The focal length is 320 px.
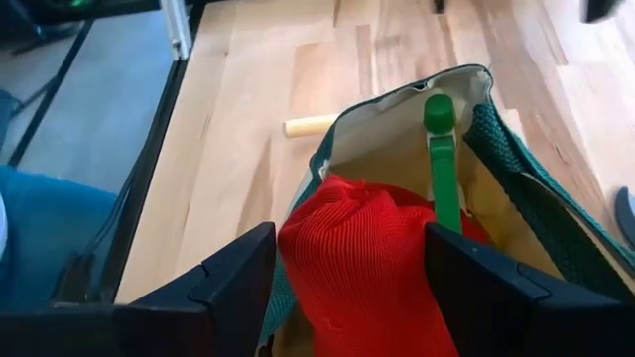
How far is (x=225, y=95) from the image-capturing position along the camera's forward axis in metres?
0.364

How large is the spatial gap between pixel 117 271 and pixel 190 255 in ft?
0.232

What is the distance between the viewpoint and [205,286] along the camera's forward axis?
2.48 inches

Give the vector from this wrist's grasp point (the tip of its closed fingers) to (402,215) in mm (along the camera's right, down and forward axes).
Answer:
(17, -5, 1)

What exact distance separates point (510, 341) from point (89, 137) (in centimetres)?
183.7

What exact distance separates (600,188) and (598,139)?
4.7 centimetres

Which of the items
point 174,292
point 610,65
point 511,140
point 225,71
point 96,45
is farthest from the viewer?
point 96,45

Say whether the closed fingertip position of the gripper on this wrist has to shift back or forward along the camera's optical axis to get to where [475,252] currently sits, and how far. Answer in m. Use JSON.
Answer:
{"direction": "back", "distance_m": 0.030}

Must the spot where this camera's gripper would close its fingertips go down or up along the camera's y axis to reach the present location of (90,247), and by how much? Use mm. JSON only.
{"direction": "down", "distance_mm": 43}

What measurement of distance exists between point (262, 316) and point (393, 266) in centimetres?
4.1

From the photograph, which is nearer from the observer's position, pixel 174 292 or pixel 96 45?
pixel 174 292

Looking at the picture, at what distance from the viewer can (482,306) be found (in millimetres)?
72

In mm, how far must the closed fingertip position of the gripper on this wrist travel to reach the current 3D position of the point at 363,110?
67

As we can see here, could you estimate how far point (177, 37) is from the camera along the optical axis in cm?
40.1

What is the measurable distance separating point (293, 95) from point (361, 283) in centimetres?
27.8

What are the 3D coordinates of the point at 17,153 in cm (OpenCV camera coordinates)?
(-147.4, -11.7, 152.3)

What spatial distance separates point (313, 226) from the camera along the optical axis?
104mm

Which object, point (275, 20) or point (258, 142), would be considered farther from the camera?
point (275, 20)

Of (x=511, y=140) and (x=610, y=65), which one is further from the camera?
(x=610, y=65)

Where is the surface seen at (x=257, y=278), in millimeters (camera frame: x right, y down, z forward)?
(-17, 26, 83)

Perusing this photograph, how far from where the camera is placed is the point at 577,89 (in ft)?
0.960

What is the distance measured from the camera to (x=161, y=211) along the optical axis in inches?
12.18

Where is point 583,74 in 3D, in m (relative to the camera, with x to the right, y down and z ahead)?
(0.245, -0.097, 0.299)

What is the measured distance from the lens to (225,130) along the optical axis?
13.44 inches

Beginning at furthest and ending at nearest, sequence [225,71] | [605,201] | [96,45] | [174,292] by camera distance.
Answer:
[96,45]
[225,71]
[605,201]
[174,292]

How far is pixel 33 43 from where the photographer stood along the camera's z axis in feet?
6.392

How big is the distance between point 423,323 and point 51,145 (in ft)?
6.390
